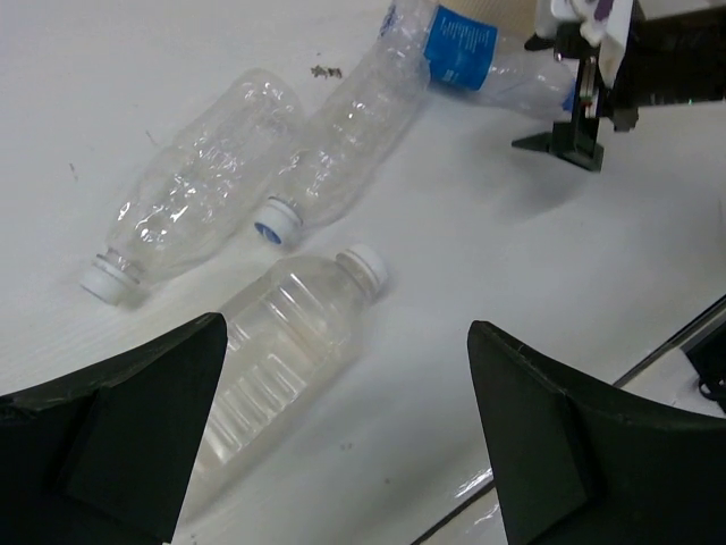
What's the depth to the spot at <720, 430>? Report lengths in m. Somewhere near 0.045 metres.
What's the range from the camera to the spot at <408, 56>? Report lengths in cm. The depth is 42.5 centimetres.
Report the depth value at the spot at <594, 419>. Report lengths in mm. Depth: 68 millimetres.
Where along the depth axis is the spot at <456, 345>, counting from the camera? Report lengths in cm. Close to 37.4 centimetres.
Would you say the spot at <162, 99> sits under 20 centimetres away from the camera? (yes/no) no
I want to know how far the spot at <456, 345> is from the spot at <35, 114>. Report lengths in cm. Straight line: 38.9 centimetres.
